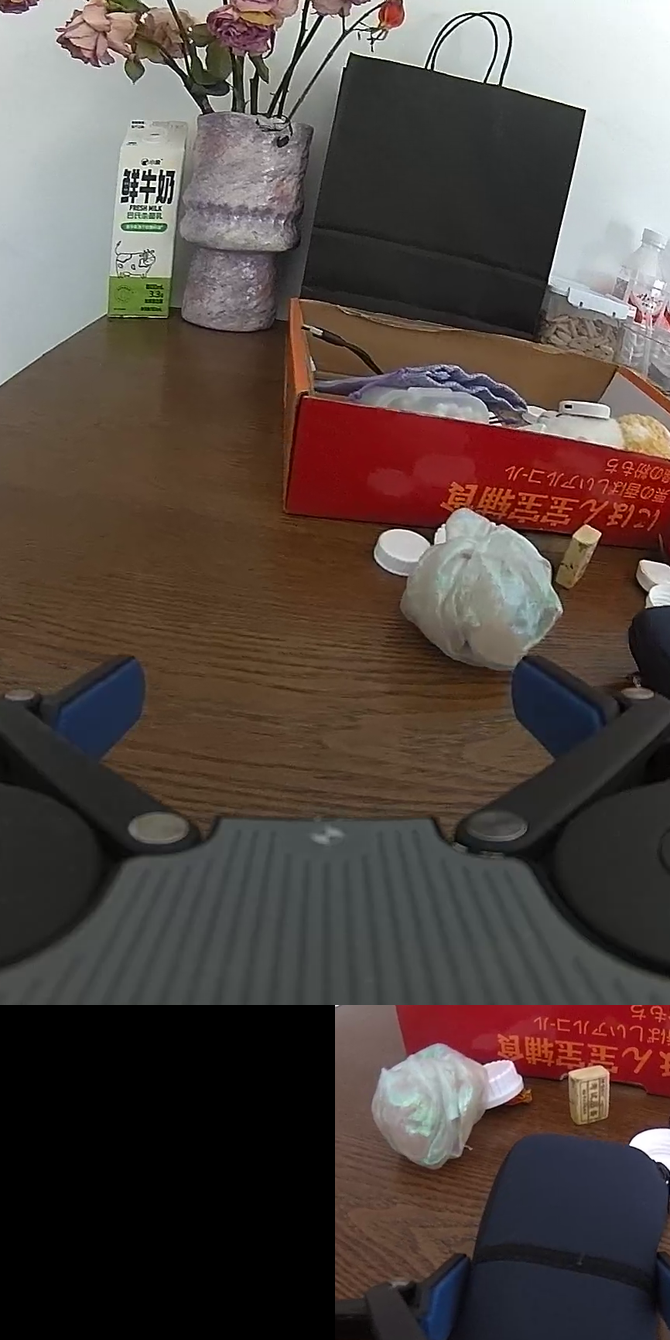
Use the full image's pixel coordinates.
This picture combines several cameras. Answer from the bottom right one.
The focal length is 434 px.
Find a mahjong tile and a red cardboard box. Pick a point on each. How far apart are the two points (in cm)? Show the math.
Mahjong tile: pixel (588, 1095), depth ≈ 25.1 cm
Red cardboard box: pixel (617, 1042), depth ≈ 26.7 cm
Gap in the image plane ≈ 4.2 cm
Depth gap = 26.7 - 25.1 = 1.6 cm
Total distance = √(gap in the image plane² + depth gap²) = √(4.2² + 1.6²) = 4.5 cm
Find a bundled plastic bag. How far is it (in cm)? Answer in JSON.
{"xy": [426, 1106], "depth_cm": 21.3}
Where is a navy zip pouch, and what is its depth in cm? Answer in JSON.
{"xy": [571, 1205], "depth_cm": 13.6}
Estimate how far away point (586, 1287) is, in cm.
12.0
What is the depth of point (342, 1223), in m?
0.203
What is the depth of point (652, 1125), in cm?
25.9
